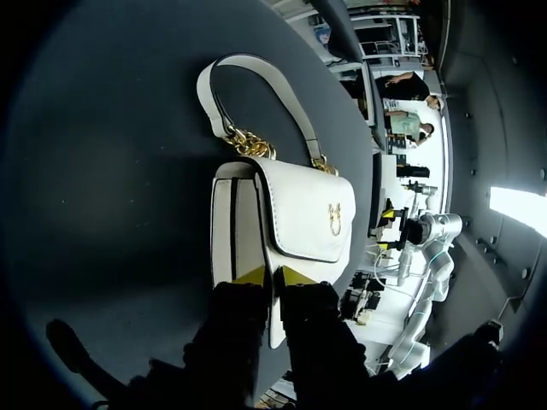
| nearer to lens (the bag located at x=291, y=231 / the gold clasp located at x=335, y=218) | bag |
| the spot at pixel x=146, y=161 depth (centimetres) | 9 |
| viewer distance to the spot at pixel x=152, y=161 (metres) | 0.09 |
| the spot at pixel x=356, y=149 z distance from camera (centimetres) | 50 |
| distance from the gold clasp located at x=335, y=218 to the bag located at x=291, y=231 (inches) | 3 |
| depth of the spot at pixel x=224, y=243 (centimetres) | 12 |
